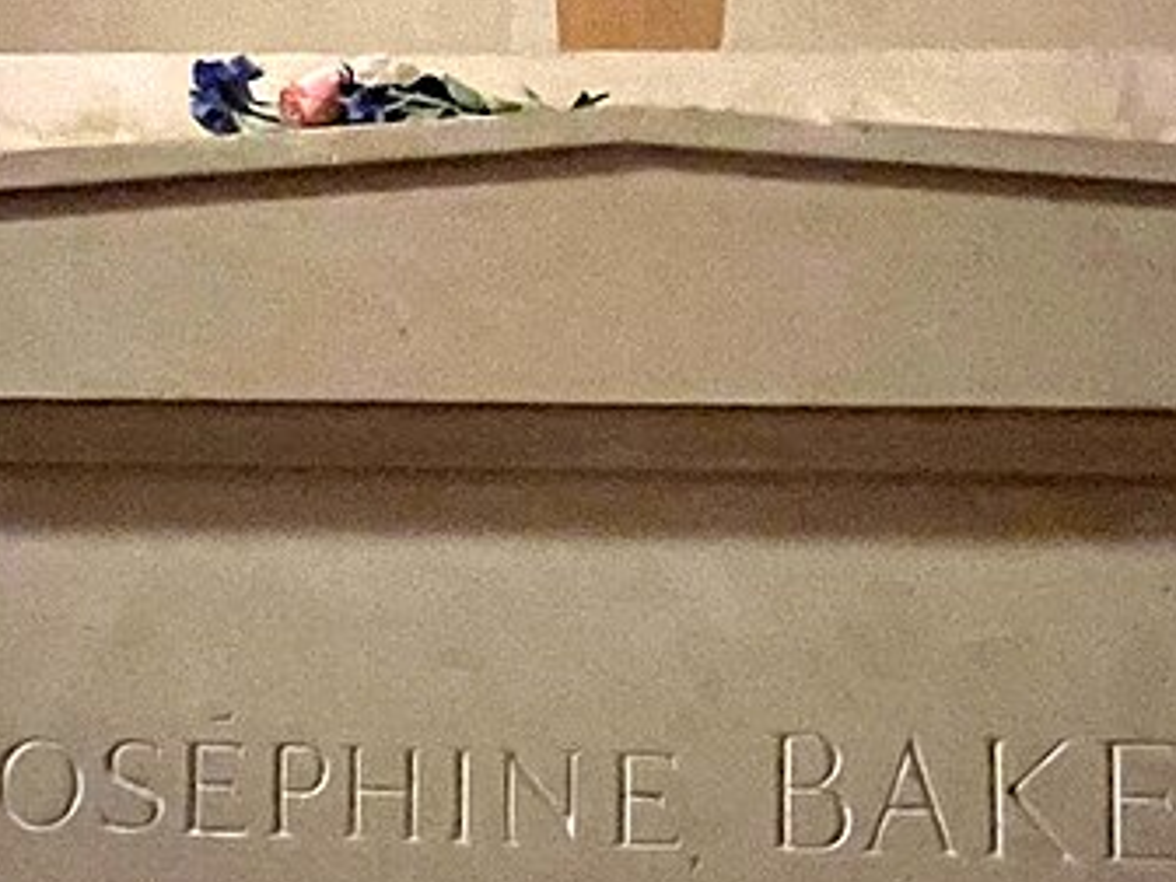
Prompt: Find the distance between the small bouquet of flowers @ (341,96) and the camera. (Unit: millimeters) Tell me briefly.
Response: Along the camera's viewing axis, the small bouquet of flowers @ (341,96) is 2110 millimeters out.

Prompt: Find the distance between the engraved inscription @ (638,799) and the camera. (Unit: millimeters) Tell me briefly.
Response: Along the camera's viewing axis, the engraved inscription @ (638,799) is 1887 millimeters out.

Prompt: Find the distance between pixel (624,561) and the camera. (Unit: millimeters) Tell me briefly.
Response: Along the camera's viewing axis, pixel (624,561) is 1882 millimeters out.

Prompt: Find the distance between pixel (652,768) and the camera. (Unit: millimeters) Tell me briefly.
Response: Along the camera's viewing axis, pixel (652,768) is 1886 millimeters out.

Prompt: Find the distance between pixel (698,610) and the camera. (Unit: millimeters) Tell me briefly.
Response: Along the camera's viewing axis, pixel (698,610) is 1878 millimeters out.

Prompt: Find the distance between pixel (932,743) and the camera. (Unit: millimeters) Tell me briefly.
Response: Along the camera's viewing axis, pixel (932,743) is 1875 millimeters out.

